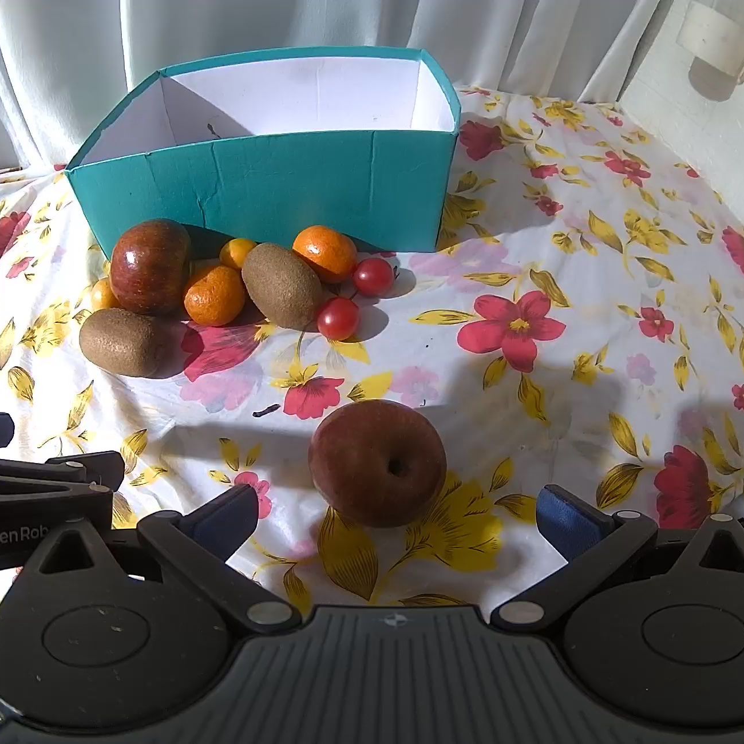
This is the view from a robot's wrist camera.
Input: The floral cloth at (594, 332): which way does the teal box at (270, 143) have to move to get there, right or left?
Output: right
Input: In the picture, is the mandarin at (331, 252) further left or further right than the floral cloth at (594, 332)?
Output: left
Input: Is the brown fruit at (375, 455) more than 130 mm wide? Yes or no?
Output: no
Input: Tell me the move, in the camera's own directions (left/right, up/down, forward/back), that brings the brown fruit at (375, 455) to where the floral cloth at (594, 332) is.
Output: right: 165 mm; up: 74 mm; forward: 112 mm
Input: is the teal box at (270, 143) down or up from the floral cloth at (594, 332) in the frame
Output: up
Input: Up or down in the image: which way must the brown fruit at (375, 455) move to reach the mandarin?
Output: up
